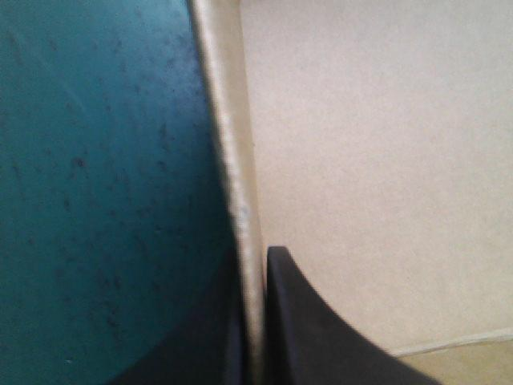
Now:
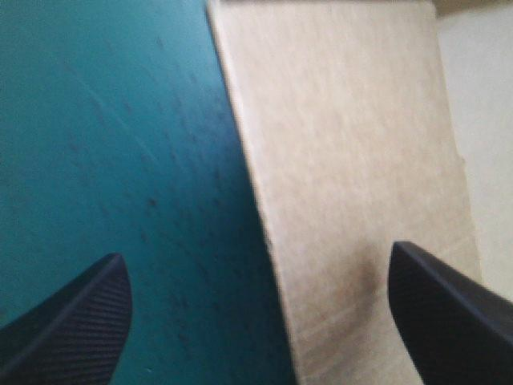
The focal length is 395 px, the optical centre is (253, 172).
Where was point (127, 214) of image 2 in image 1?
[47, 175]
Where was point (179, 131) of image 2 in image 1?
[118, 76]
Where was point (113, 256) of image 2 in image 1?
on the gripper
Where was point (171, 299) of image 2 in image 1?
[99, 278]
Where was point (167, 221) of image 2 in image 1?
[99, 186]
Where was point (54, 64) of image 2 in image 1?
out of view
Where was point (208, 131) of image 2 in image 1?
[153, 80]
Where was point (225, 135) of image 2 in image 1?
[174, 87]
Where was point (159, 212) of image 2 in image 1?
[88, 175]
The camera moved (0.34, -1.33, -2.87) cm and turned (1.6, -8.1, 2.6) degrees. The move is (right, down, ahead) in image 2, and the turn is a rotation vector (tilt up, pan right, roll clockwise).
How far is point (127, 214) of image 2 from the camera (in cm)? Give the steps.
Match in image 1: (47, 175)
Lens distortion: small
Corrected for the turn = (47, 175) rotated by (-1.6, 8.1, -2.6) degrees = (114, 193)
Shift in y = 193 - 214 = -21 px
Pixels from centre = 193 - 172 = 21 px
Depth = (focal length × move down - pixels from centre × move ahead) / shift = (395 × (-1.33) - 21 × (-2.87)) / (-21) = (-525.35 - (-60.27)) / (-21) = -465.08 / (-21) = 22.1 cm
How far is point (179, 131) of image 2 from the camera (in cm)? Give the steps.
Match in image 1: (118, 76)
Lens distortion: small
Corrected for the turn = (118, 76) rotated by (-1.6, 8.1, -2.6) degrees = (175, 96)
Shift in y = 96 - 131 = -35 px
Pixels from centre = 96 - 172 = -76 px
Depth = (focal length × move down - pixels from centre × move ahead) / shift = (395 × (-1.33) - (-76) × (-2.87)) / (-35) = (-525.35 - 218.12) / (-35) = -743.47 / (-35) = 21.2 cm
